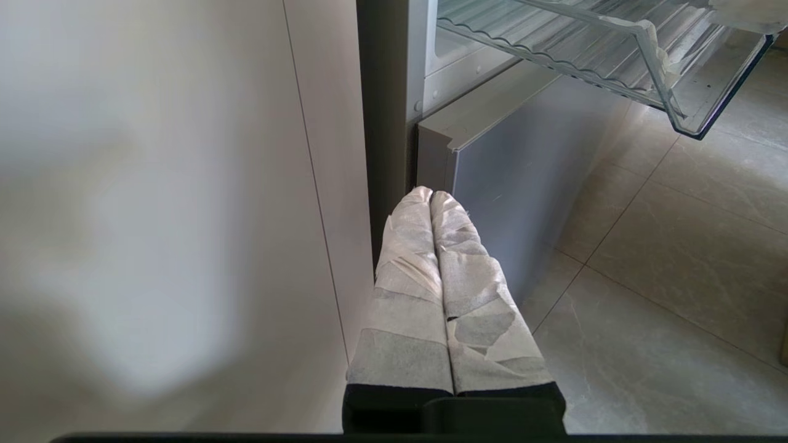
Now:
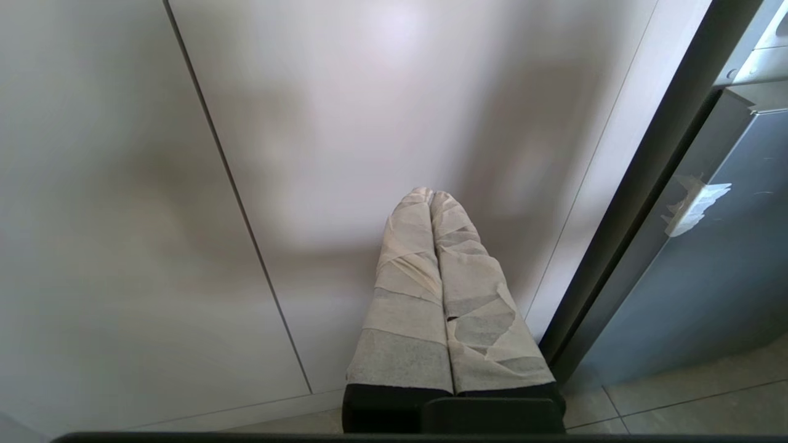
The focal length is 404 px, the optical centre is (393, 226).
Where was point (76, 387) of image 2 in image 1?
out of view
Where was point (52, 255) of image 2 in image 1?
out of view
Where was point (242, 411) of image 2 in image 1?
out of view
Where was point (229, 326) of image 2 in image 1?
out of view
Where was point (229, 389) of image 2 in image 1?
out of view
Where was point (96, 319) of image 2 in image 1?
out of view
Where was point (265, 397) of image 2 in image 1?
out of view
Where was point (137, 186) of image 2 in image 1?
out of view
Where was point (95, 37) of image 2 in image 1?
out of view
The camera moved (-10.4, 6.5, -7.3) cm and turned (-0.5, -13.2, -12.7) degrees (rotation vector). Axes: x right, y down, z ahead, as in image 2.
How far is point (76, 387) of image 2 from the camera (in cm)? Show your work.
In image 1: out of view, so can't triangulate
Depth ≈ 60.7 cm
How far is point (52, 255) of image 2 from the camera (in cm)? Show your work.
In image 1: out of view, so can't triangulate
Depth ≈ 42.7 cm
